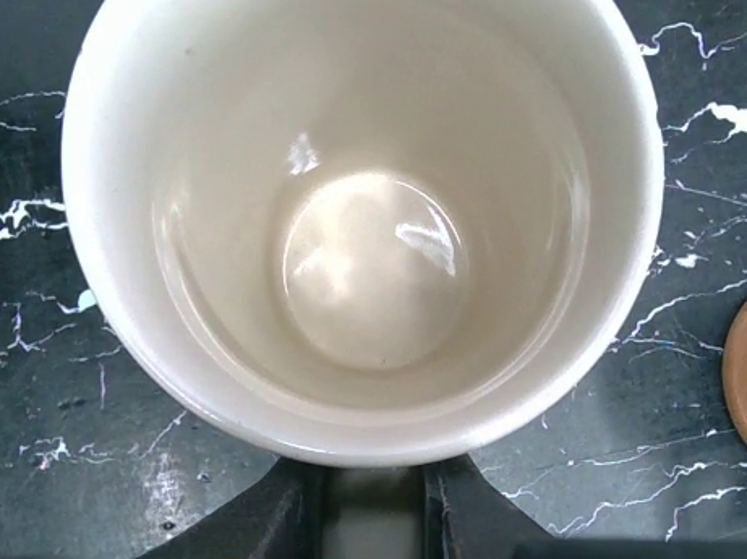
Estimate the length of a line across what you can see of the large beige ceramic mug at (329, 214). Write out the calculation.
Actual span ≈ 8.9 cm
Endpoints: (68, 214), (658, 214)
Apparent span = 658 - 68 = 590 px
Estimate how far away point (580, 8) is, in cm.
11.0
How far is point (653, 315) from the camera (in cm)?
27.9
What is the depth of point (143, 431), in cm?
25.3
